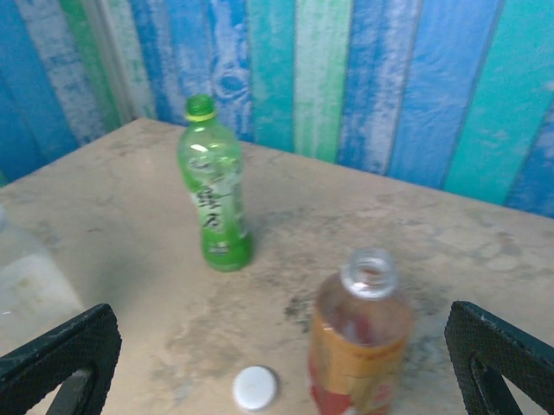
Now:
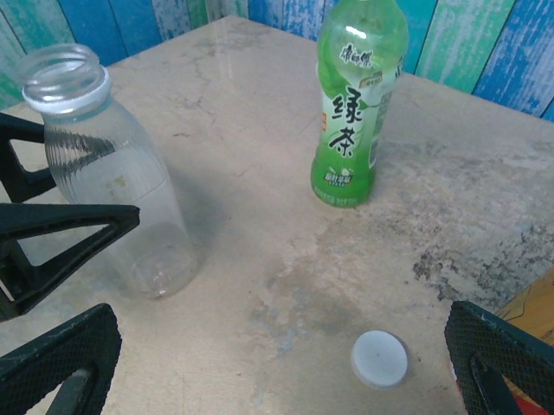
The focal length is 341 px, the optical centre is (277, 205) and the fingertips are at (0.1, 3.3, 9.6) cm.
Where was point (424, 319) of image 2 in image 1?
[292, 350]
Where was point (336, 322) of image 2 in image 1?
[223, 367]
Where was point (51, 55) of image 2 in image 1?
out of view
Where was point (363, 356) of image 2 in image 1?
[242, 389]
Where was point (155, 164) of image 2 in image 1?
[51, 265]
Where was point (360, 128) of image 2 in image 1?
[223, 211]
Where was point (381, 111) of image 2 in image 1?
[236, 197]
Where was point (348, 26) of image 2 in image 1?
[192, 145]
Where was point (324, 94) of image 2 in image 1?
[189, 191]
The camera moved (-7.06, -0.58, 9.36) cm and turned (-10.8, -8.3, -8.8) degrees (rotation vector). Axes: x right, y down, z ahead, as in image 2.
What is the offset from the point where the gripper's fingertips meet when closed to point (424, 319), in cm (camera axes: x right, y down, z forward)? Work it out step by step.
Match in image 1: (292, 350)
Lens distortion: small
Without the rotation = (292, 350) rotated by (10.8, 8.3, 8.8) degrees = (323, 285)
Parallax in x = 323 - 424 = -101 px
Pixels from centre = 323 - 277 = 46 px
Depth = (focal length × move right - pixels from centre × move ahead) / parallax = (341 × (-7.06) - 46 × 9.36) / (-101) = (-2407.46 - 430.56) / (-101) = -2838.02 / (-101) = 28.1 cm
Right of the camera ≈ 12.3 cm
Down from the camera ≈ 9.5 cm
From the fingertips = (right, down, depth) - fingertips = (12.3, 9.5, 28.1) - (0.1, 3.3, 9.6) = (12.2, 6.2, 18.5) cm
Between the fingers? no
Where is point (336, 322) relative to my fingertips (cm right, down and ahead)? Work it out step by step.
Match in image 1: (223, 367)
Lens distortion: small
Without the rotation = (223, 367) rotated by (10.8, 8.3, 8.8) degrees = (257, 287)
Parallax in x = 257 - 336 = -79 px
Pixels from centre = 257 - 277 = -20 px
Depth = (focal length × move right - pixels from centre × move ahead) / parallax = (341 × (-7.06) - (-20) × 9.36) / (-79) = (-2407.46 - (-187.2)) / (-79) = -2220.26 / (-79) = 28.1 cm
Right of the camera = (x - centre x) × depth / focal length = (336 - 277) × 28.1 / 341 = 4.9 cm
Down from the camera = (y - centre y) × depth / focal length = (322 - 205) × 28.1 / 341 = 9.6 cm
From the fingertips = (right, down, depth) - fingertips = (4.9, 9.6, 28.1) - (0.1, 3.3, 9.6) = (4.8, 6.3, 18.5) cm
Between the fingers? no
